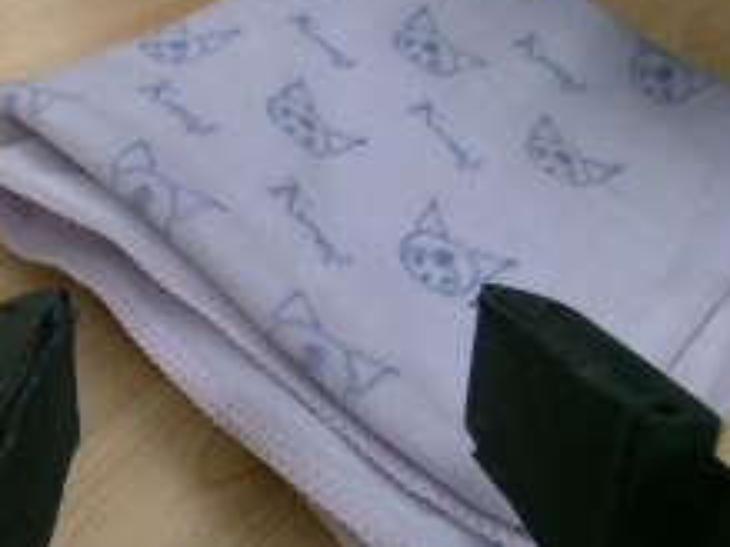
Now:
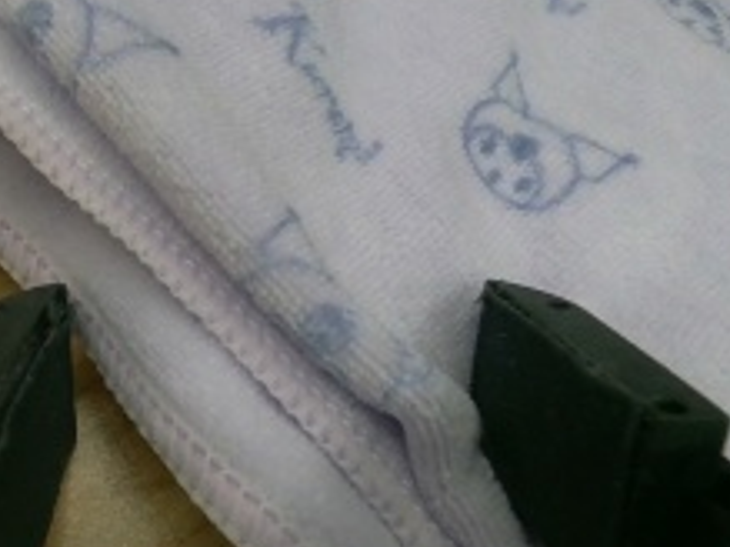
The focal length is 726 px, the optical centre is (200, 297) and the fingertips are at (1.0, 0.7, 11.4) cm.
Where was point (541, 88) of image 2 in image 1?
[454, 220]
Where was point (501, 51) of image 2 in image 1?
[425, 198]
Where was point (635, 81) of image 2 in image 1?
[516, 211]
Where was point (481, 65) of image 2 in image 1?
[412, 207]
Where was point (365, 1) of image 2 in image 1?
[336, 170]
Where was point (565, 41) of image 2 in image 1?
[469, 188]
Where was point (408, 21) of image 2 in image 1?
[364, 181]
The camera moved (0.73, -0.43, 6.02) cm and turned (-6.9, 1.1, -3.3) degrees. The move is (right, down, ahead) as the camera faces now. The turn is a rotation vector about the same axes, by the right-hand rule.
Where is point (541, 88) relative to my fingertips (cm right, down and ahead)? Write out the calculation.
Match in image 1: (454, 220)
Lens distortion: small
Corrected for the turn = (454, 220) rotated by (6.9, -1.1, 3.3) degrees = (450, 146)
Shift in x = 450 - 541 = -91 px
Pixels from centre = 450 - 200 = 250 px
Depth = (focal length * move right - pixels from centre * move ahead) / shift = (726 * 0.73 - 250 * 6.02) / (-91) = (529.98 - 1505) / (-91) = -975.02 / (-91) = 10.7 cm
Right of the camera = (x - centre x) * depth / focal length = (541 - 200) * 10.7 / 726 = 5.0 cm
Down from the camera = (y - centre y) * depth / focal length = (88 - 297) * 10.7 / 726 = -3.1 cm
From the fingertips = (right, down, depth) - fingertips = (5.0, -3.1, 10.7) - (1.0, 0.7, 11.4) = (4.0, -3.8, -0.7) cm
If I closed now, would that point be between the fingertips? no
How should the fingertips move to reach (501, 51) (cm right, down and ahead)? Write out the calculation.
Match in image 1: (425, 198)
Lens distortion: small
Corrected for the turn = (425, 198) rotated by (6.9, -1.1, 3.3) degrees = (423, 121)
Shift in x = 423 - 501 = -78 px
Pixels from centre = 423 - 200 = 223 px
Depth = (focal length * move right - pixels from centre * move ahead) / shift = (726 * 0.73 - 223 * 6.02) / (-78) = (529.98 - 1342.46) / (-78) = -812.48 / (-78) = 10.4 cm
Right of the camera = (x - centre x) * depth / focal length = (501 - 200) * 10.4 / 726 = 4.3 cm
Down from the camera = (y - centre y) * depth / focal length = (51 - 297) * 10.4 / 726 = -3.5 cm
From the fingertips = (right, down, depth) - fingertips = (4.3, -3.5, 10.4) - (1.0, 0.7, 11.4) = (3.3, -4.2, -1.0) cm
If I closed now, would that point be between the fingertips? no
